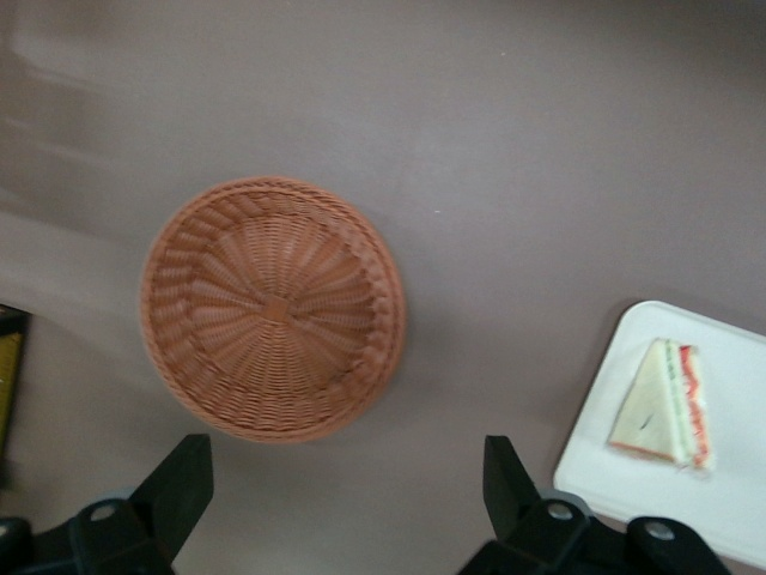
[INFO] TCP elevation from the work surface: 38.7 centimeters
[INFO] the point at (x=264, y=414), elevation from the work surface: 3.5 centimeters
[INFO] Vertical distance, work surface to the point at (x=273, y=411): 3.2 centimeters
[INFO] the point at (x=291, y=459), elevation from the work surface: 0.0 centimeters
